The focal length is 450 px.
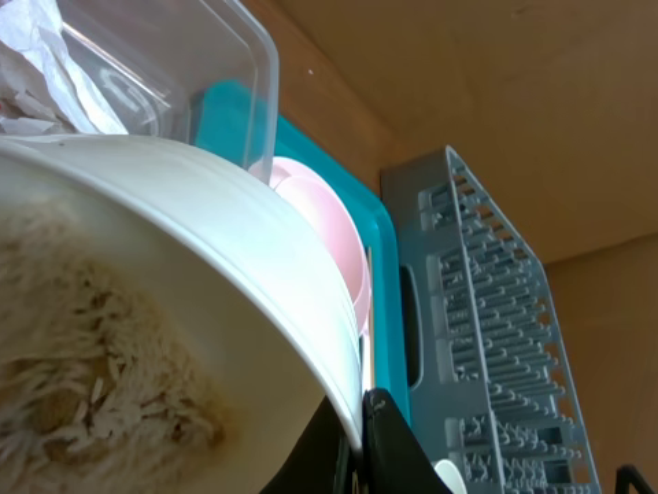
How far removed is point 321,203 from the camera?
1.448 ft

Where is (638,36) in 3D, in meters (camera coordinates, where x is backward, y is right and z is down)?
(-0.571, 0.418, -0.285)

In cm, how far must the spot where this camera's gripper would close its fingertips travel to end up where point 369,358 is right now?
37.2

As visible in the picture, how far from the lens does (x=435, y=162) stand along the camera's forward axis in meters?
0.60

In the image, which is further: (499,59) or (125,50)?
(499,59)

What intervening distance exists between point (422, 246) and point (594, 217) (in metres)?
0.63

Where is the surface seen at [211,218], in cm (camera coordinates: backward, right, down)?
(-7.8, -2.0, -0.5)

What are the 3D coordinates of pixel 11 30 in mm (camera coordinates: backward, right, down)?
(-200, -136, -93)

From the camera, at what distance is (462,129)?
2.400 ft

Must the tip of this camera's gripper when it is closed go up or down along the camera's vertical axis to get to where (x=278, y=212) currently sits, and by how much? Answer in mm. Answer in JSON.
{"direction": "up", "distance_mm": 42}

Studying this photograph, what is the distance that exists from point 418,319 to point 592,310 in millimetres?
769

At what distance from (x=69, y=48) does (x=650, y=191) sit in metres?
1.01

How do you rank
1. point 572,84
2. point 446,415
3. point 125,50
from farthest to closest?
point 572,84
point 446,415
point 125,50

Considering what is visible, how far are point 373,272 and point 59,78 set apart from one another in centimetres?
37.2

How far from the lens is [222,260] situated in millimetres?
70

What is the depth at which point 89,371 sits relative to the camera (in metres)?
0.12

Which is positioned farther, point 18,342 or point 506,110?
point 506,110

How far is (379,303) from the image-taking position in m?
0.52

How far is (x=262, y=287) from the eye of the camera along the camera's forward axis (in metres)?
0.07

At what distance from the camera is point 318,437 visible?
0.07m

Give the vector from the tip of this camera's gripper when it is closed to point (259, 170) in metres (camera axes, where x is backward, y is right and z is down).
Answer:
(-0.160, -0.044, -0.077)

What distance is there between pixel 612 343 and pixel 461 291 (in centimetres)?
74.1

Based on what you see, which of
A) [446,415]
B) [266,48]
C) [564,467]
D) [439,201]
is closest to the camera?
[266,48]

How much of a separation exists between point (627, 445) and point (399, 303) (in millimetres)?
781

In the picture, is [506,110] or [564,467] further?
[564,467]

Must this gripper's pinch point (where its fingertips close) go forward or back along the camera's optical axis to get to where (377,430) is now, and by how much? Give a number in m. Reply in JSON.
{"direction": "back", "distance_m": 0.024}

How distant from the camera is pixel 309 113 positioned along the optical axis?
20.87 inches
